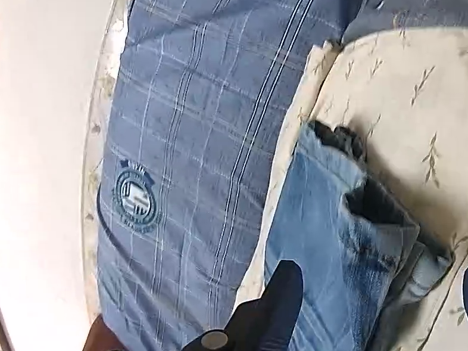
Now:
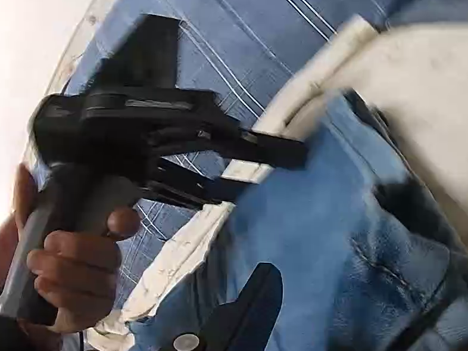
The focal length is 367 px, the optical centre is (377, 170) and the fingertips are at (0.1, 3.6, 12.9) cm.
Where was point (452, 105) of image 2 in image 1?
[385, 104]
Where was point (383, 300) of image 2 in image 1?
[372, 269]
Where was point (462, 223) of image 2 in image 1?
[407, 197]
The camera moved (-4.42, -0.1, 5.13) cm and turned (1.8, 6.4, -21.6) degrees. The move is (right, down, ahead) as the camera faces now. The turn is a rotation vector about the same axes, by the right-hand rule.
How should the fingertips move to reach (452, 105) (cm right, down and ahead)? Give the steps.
In image 1: (385, 104)
Lens distortion: small
Without the rotation = (385, 104) rotated by (-1.8, -6.4, 21.6) degrees = (366, 115)
Shift in x = 366 − 452 = -86 px
Pixels from centre = 366 − 377 = -11 px
Depth = (focal length × move right − pixels from centre × move ahead) ÷ shift = (367 × (-4.42) − (-11) × 5.13) ÷ (-86) = (-1622.14 − (-56.43)) ÷ (-86) = -1565.71 ÷ (-86) = 18.2 cm
Right of the camera = (x − centre x) × depth ÷ focal length = (452 − 377) × 18.2 ÷ 367 = 3.7 cm
Down from the camera = (y − centre y) × depth ÷ focal length = (105 − 170) × 18.2 ÷ 367 = -3.2 cm
From the fingertips = (right, down, depth) − fingertips = (3.7, -3.2, 18.2) − (0.1, 3.6, 12.9) = (3.6, -6.8, 5.3) cm
Would the fingertips close on that exact spot? no
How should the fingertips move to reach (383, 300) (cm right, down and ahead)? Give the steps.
In image 1: (372, 269)
Lens distortion: small
Without the rotation = (372, 269) rotated by (-1.8, -6.4, 21.6) degrees = (292, 266)
Shift in x = 292 − 383 = -91 px
Pixels from centre = 292 − 377 = -85 px
Depth = (focal length × move right − pixels from centre × move ahead) ÷ shift = (367 × (-4.42) − (-85) × 5.13) ÷ (-91) = (-1622.14 − (-436.05)) ÷ (-91) = -1186.09 ÷ (-91) = 13.0 cm
Right of the camera ≈ 0.2 cm
Down from the camera ≈ 4.8 cm
From the fingertips = (right, down, depth) − fingertips = (0.2, 4.8, 13.0) − (0.1, 3.6, 12.9) = (0.1, 1.2, 0.1) cm
Would the fingertips close on that exact spot? maybe
